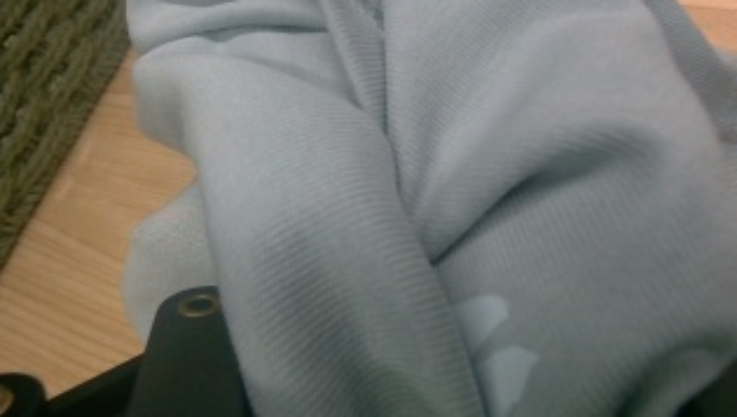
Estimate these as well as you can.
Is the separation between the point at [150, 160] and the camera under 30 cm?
yes
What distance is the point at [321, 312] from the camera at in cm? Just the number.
6.2
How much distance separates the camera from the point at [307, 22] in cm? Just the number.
8.4
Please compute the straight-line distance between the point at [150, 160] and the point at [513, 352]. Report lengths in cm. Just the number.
15.0
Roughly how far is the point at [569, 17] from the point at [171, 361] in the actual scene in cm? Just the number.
7.0
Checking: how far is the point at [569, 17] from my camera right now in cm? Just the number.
6.9
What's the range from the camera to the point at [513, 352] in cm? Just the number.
6.4
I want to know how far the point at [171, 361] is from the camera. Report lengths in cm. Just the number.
6.6
